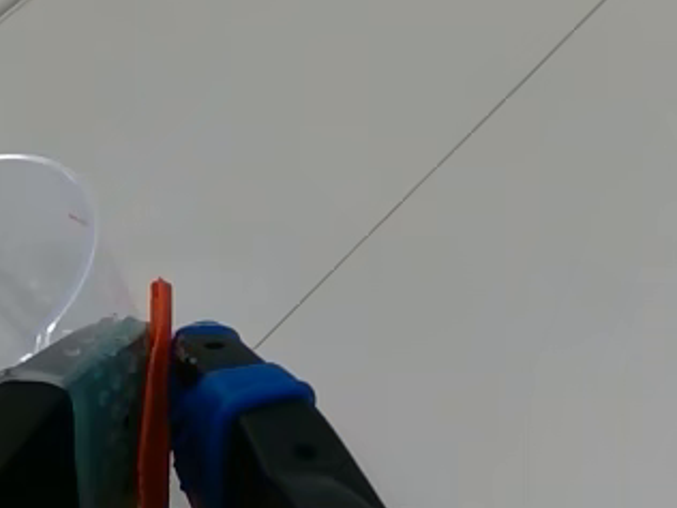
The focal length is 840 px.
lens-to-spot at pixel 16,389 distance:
9.6 cm
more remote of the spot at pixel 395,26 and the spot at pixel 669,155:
the spot at pixel 395,26
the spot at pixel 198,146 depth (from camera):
37.4 cm
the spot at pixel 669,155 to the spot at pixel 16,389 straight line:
29.8 cm
